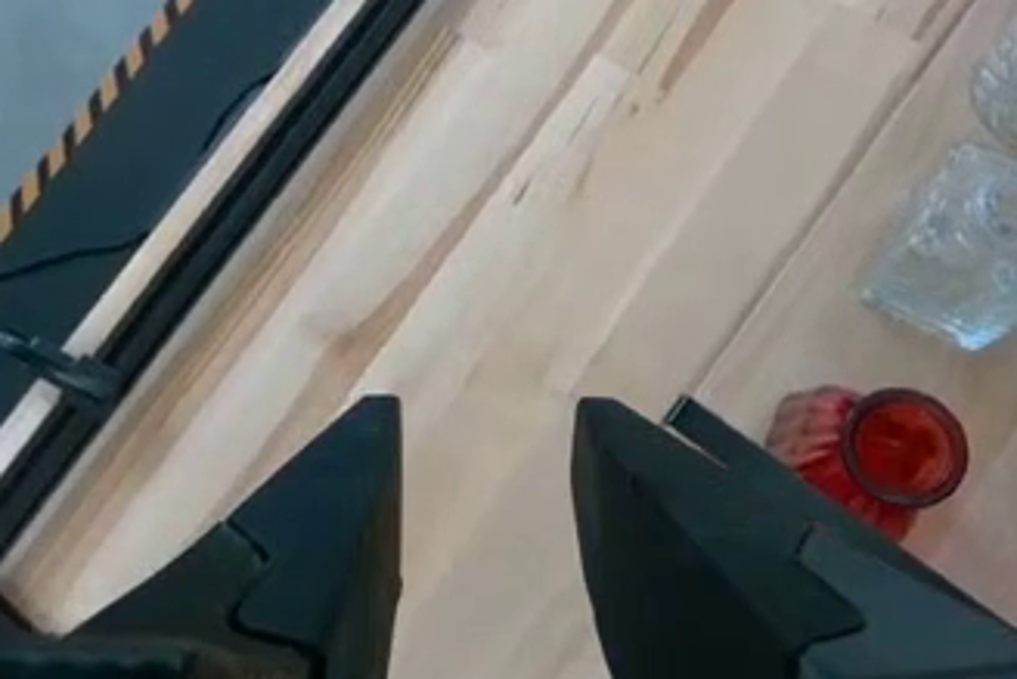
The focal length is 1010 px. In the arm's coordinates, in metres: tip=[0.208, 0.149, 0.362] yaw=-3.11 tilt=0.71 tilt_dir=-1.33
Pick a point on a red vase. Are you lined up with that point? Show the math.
Red vase: at (875, 448)
Going straight down, the gripper lands at: (579, 584)
Gap right in the image ≈ 0.105 m
Gap up in the image ≈ 0.039 m
Image right, in the arm's axes = (cos(yaw), sin(yaw)) = (cos(-3.11), sin(-3.11)) = (-1.000, -0.032)
Image up, in the arm's axes = (-sin(yaw), cos(yaw)) = (0.032, -1.000)
Move = gap right · image right + gap up · image up = 0.105 · (-1.000, -0.032) + 0.039 · (0.032, -1.000) = (-0.104, -0.042) m
New position = tip + move = (0.208, 0.149) + (-0.104, -0.042) = (0.104, 0.107) m
Length of the move = √((-0.104)² + (-0.042)²) = 0.112 m
Lined up (within 0.02 m)? 0.112 ≥ 0.02, so no
